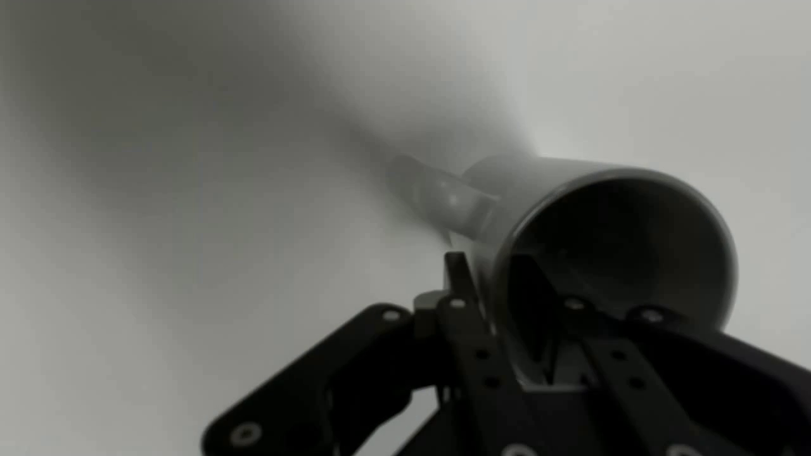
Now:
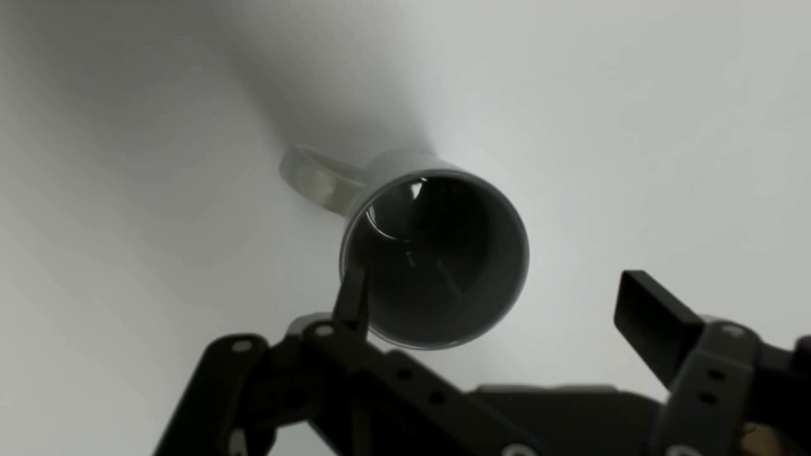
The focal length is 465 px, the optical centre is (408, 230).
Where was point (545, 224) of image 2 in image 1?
hidden
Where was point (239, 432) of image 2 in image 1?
on the gripper
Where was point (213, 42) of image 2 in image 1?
[284, 44]
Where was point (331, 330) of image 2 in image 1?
on the gripper
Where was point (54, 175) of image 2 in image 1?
[109, 210]
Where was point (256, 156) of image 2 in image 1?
[335, 174]
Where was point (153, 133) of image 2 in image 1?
[218, 155]
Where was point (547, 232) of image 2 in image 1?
hidden
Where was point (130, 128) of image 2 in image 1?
[193, 150]
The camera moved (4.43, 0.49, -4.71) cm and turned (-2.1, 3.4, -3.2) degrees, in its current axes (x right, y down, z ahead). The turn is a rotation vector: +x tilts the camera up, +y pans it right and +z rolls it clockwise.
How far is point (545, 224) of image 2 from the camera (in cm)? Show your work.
In image 1: hidden, so can't triangulate
Depth by eye ~ 34.0 cm
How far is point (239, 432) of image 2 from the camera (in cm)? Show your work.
In image 1: it moves with the camera, so can't triangulate
Depth by eye ~ 8.6 cm
